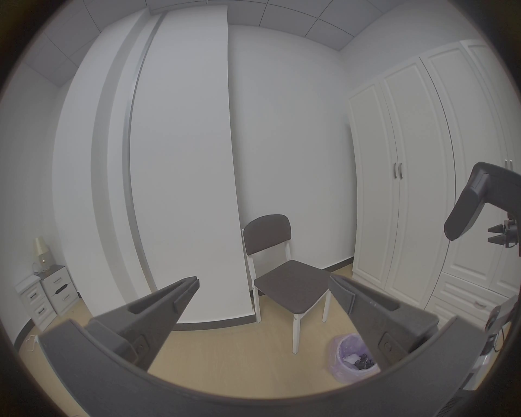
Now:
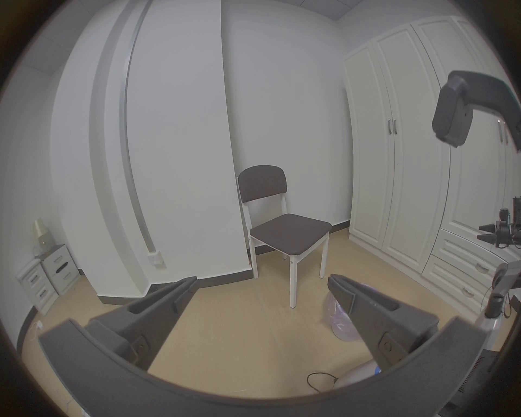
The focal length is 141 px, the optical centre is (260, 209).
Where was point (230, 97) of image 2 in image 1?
[236, 140]
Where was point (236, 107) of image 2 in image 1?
[242, 151]
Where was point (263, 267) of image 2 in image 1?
[265, 310]
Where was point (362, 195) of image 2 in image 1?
[365, 236]
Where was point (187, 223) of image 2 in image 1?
[191, 271]
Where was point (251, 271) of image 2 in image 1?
[254, 316]
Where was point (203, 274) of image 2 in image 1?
[205, 318]
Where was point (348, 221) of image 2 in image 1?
[351, 259]
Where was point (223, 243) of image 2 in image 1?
[227, 291]
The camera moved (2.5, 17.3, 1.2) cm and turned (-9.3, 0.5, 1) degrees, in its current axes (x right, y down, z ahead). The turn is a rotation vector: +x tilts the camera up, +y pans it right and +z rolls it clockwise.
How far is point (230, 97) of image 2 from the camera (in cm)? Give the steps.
In image 1: (236, 140)
Lens distortion: too large to triangulate
Depth ≈ 88.6 cm
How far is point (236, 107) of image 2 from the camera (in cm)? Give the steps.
In image 1: (242, 151)
Lens distortion: too large to triangulate
Depth ≈ 92.0 cm
